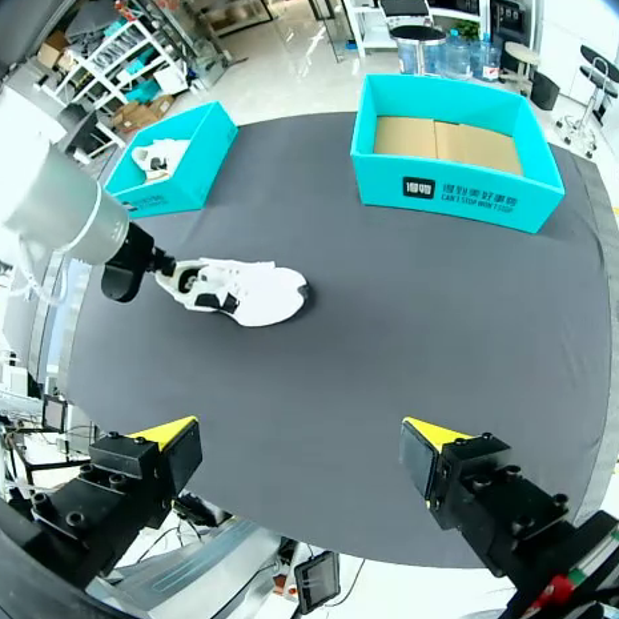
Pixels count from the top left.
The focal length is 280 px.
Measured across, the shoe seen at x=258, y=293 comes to 9.8 cm.
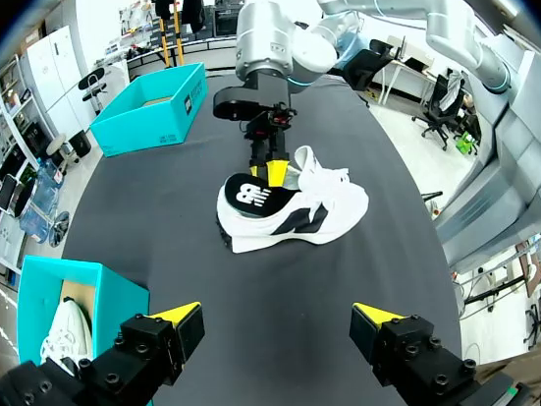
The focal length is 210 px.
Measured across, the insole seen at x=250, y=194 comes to 5.5 cm.
